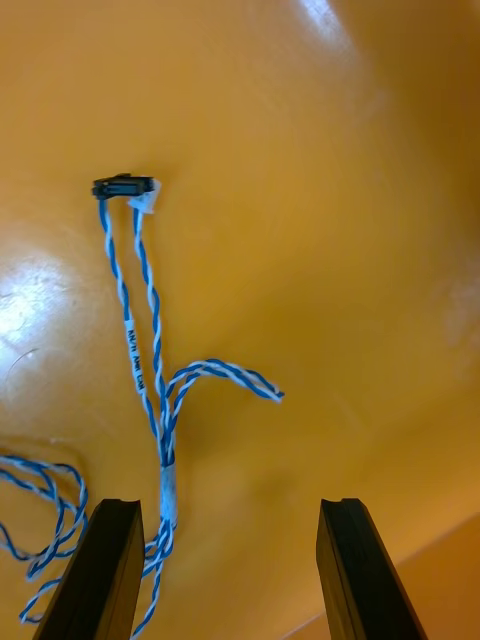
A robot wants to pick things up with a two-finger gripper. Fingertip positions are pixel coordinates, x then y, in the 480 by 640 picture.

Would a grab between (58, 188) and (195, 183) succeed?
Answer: Yes

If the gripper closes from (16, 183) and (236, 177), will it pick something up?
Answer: Yes

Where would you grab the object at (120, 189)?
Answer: [[47, 202], [209, 182]]

